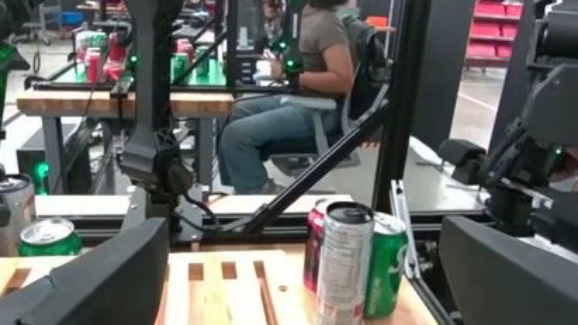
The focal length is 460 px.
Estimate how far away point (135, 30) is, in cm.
60.9
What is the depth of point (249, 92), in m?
1.97
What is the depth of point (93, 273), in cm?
7.5
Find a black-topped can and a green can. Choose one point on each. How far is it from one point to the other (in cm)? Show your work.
Black-topped can: pixel (343, 249), depth ≈ 50.8 cm
Green can: pixel (391, 239), depth ≈ 54.9 cm
Offset in the image plane ≈ 6.5 cm
Depth offset = 54.9 - 50.8 = 4.1 cm
Straight-line distance = √(offset in the image plane² + depth offset²) = √(6.5² + 4.1²) = 7.7 cm
